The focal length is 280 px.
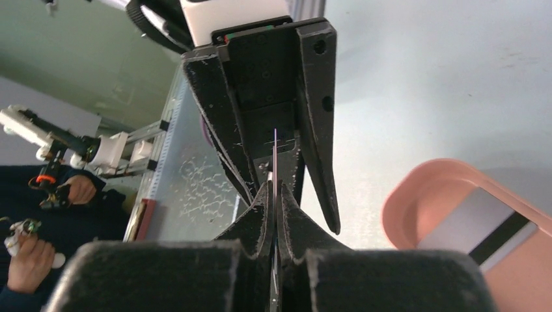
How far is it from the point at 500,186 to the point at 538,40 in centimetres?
15.6

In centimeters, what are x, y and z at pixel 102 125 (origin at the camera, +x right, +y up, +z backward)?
(-126.0, 21.8, -199.3)

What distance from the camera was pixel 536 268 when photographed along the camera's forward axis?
0.735ft

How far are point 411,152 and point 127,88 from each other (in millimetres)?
1826

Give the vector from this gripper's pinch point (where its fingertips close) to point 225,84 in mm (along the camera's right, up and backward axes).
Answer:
(-27, 56, -5)

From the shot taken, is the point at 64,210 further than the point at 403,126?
Yes

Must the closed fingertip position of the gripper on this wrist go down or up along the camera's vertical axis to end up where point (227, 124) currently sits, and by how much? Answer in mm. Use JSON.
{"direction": "up", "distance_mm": 35}

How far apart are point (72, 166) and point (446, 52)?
1.082m

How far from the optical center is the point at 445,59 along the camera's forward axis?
33.7 cm

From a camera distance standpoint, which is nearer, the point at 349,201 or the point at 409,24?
the point at 349,201

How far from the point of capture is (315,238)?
0.078 m

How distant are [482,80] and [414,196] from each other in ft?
0.481

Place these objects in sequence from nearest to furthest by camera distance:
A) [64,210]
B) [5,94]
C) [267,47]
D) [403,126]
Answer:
[267,47], [403,126], [64,210], [5,94]

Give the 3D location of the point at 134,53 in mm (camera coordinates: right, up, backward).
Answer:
(-774, 552, -1496)

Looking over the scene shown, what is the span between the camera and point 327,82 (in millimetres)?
162

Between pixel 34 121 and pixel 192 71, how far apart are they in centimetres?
110.3

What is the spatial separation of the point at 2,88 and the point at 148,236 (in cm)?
169.7

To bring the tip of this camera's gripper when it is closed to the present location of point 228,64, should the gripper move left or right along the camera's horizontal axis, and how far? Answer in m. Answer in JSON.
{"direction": "left", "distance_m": 0.027}

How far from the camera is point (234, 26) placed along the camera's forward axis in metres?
0.159

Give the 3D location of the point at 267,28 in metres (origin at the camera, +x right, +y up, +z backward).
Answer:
(-0.006, 0.072, -0.157)

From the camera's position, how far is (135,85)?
67.00 inches

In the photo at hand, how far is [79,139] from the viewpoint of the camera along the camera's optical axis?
3.052 feet

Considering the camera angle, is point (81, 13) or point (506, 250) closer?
point (506, 250)

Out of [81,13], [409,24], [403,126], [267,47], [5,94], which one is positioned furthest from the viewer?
[5,94]

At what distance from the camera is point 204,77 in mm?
149

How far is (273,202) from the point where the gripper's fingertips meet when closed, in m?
0.038

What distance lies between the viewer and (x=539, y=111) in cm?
26.0
